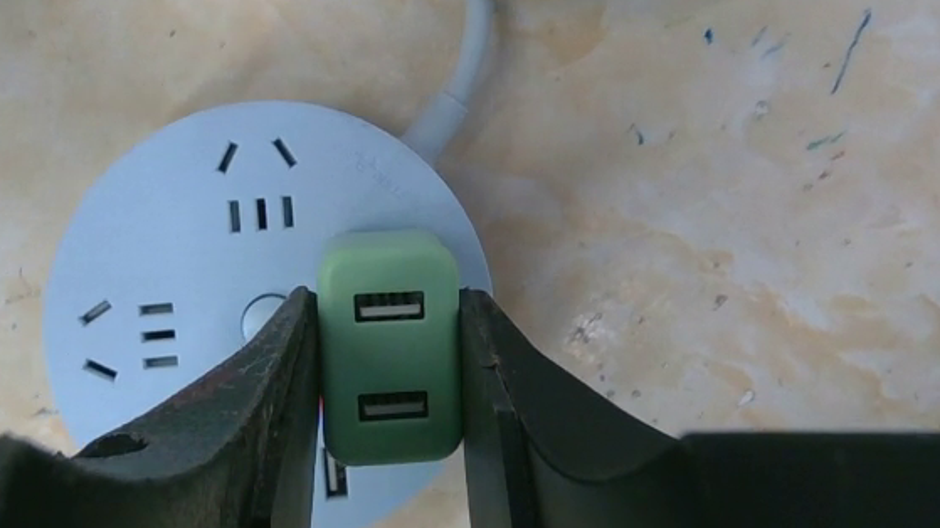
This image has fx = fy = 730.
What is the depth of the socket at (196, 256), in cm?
17.5
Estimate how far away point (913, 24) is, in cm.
19.9
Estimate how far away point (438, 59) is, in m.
0.216
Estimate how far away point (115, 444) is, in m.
0.070
